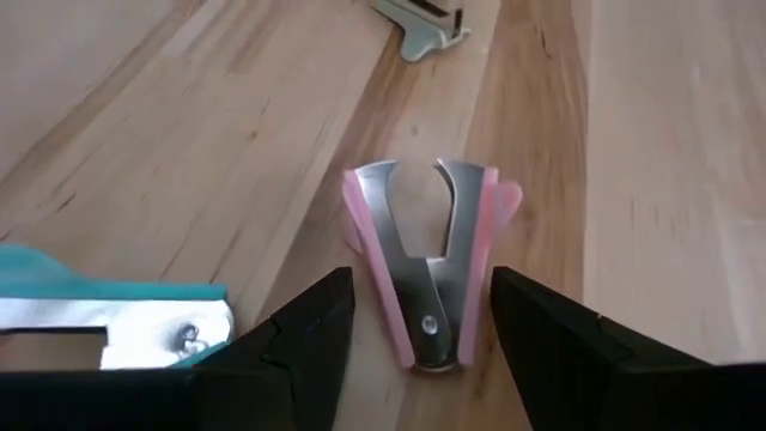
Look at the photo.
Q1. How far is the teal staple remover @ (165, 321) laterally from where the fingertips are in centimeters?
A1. 6.5 centimetres left, roughly.

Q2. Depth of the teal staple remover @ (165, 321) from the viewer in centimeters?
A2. Approximately 9.4 centimetres.

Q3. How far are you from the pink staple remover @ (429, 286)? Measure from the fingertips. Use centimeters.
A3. Estimated at 1.0 centimetres.

